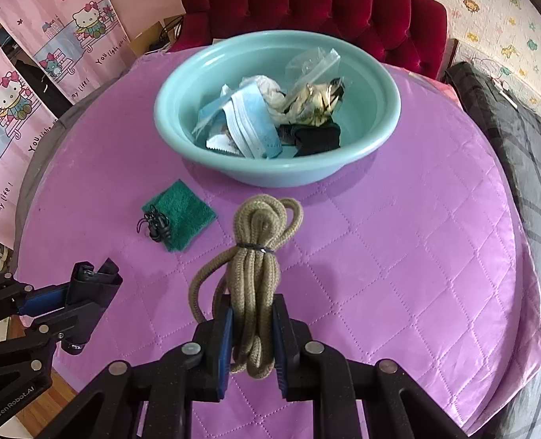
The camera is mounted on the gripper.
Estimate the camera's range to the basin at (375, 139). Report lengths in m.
That's 0.181 m.
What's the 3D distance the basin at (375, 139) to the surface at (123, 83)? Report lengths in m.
Approximately 0.531 m.
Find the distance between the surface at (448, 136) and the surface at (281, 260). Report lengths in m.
About 0.321 m, straight-line.
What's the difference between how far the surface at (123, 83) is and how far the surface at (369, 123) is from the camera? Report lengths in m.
Something like 0.173 m.
